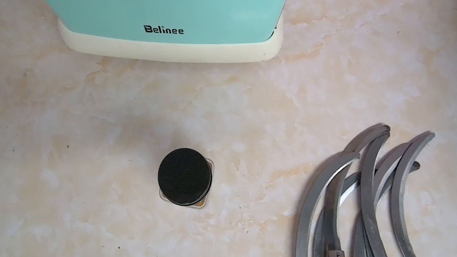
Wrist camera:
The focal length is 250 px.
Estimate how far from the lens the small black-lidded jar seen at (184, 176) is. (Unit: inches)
Roughly 7.8 in.
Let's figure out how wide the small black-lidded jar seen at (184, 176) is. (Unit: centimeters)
Roughly 4.3 cm.
